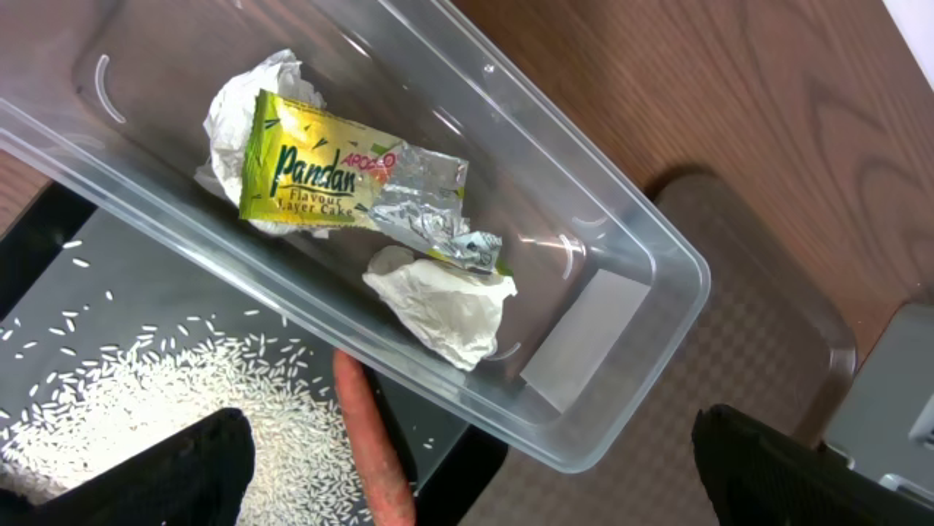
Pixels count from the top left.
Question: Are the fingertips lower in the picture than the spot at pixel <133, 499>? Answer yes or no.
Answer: No.

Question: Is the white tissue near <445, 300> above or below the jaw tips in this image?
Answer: In the image, the white tissue near <445, 300> is above the jaw tips.

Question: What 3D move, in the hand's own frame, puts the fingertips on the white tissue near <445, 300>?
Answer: It's 0.5 inches left, 2.4 inches down and 6.2 inches forward in the gripper's frame.

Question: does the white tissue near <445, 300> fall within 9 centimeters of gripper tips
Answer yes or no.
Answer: No.

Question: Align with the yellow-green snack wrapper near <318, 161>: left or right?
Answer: Going by the photo, left.

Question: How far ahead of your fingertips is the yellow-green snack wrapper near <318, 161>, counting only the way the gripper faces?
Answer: About 6.0 inches along the axis.

